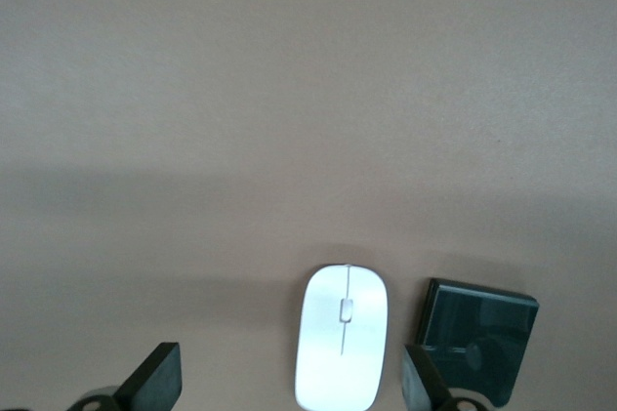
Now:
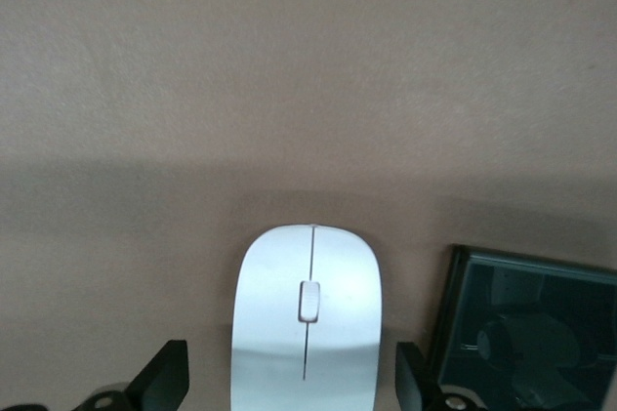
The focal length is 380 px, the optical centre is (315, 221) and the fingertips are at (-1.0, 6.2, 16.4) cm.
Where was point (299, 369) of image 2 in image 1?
[339, 348]
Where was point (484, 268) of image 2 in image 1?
[447, 294]
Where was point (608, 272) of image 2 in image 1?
[522, 297]
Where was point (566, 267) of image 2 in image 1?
[497, 293]
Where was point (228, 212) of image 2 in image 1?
[297, 255]
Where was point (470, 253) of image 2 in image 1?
[439, 283]
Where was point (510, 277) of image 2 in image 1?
[462, 299]
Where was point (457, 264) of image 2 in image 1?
[432, 290]
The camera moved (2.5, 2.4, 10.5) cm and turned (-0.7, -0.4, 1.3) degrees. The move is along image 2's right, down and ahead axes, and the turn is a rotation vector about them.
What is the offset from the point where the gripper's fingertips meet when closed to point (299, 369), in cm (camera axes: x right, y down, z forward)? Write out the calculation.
In image 1: (339, 348)
Lens distortion: small
Corrected for the turn = (339, 348) rotated by (0.7, 0.4, -1.3) degrees = (344, 342)
Parallax in x = 344 - 299 = 45 px
Pixels from centre = 344 - 315 = 29 px
Depth = (focal length × move right - pixels from centre × move ahead) / parallax = (380 × 2.5 - 29 × 10.5) / 45 = (950 - 304.5) / 45 = 645.5 / 45 = 14.3 cm
Right of the camera = (x - centre x) × depth / focal length = (299 - 315) × 14.3 / 380 = -0.6 cm
Down from the camera = (y - centre y) × depth / focal length = (369 - 221) × 14.3 / 380 = 5.6 cm
Offset = (right, down, depth) - fingertips = (-0.6, 5.6, 14.3) - (-1.0, 6.2, 16.4) = (0.4, -0.6, -2.1) cm
Would closing now pinch that exact spot? yes
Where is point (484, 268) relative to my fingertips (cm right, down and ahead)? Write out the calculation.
In image 1: (447, 294)
Lens distortion: small
Corrected for the turn = (447, 294) rotated by (0.7, 0.4, -1.3) degrees = (451, 286)
Parallax in x = 451 - 484 = -33 px
Pixels from centre = 451 - 315 = 136 px
Depth = (focal length × move right - pixels from centre × move ahead) / parallax = (380 × 2.5 - 136 × 10.5) / (-33) = (950 - 1428) / (-33) = -478 / (-33) = 14.5 cm
Right of the camera = (x - centre x) × depth / focal length = (484 - 315) × 14.5 / 380 = 6.4 cm
Down from the camera = (y - centre y) × depth / focal length = (268 - 221) × 14.5 / 380 = 1.8 cm
Offset = (right, down, depth) - fingertips = (6.4, 1.8, 14.5) - (-1.0, 6.2, 16.4) = (7.4, -4.4, -1.9) cm
Would closing now pinch that exact spot? no
